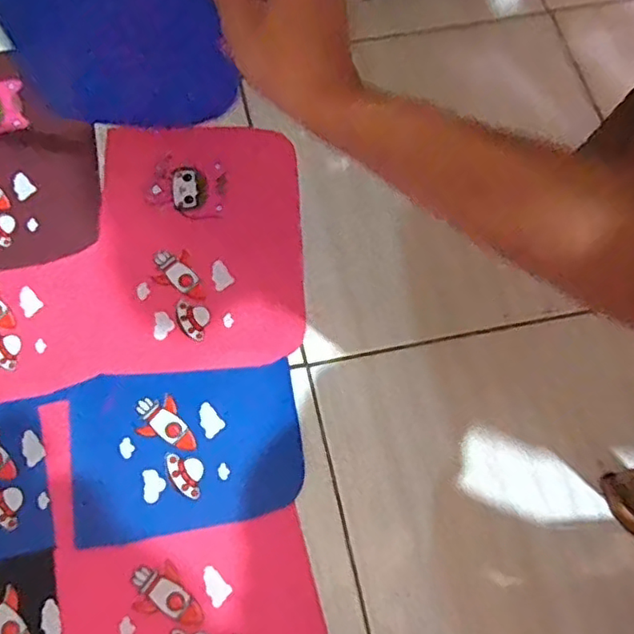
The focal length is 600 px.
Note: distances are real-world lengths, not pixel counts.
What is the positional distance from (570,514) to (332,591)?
9.00 inches

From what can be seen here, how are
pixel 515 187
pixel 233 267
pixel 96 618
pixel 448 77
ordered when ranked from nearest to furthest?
pixel 515 187, pixel 96 618, pixel 233 267, pixel 448 77

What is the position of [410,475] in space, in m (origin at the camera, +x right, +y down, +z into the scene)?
(0.087, 0.149, 0.551)

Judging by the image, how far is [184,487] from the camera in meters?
0.537

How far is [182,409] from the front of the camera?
572 millimetres

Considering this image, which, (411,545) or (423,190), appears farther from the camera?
(411,545)

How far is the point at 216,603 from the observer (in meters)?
0.497

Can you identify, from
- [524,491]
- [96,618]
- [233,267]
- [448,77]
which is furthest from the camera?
[448,77]

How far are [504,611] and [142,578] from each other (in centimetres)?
32.0

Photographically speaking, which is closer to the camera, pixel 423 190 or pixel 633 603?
pixel 423 190

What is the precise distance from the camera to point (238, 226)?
65.0cm

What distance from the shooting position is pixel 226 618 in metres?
0.493

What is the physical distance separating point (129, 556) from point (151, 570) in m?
0.024

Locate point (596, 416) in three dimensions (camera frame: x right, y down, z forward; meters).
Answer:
(0.270, 0.099, 0.586)

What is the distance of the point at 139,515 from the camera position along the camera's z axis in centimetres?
52.4

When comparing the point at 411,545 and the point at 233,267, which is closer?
the point at 411,545

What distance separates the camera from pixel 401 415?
1.892ft

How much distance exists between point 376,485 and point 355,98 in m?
0.333

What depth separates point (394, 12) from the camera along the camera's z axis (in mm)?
808

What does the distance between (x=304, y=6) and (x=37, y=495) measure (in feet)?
1.492

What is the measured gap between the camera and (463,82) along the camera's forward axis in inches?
28.69

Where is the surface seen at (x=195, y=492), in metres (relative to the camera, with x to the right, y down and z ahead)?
(-0.113, 0.164, 0.536)

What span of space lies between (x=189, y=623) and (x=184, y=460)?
144 millimetres
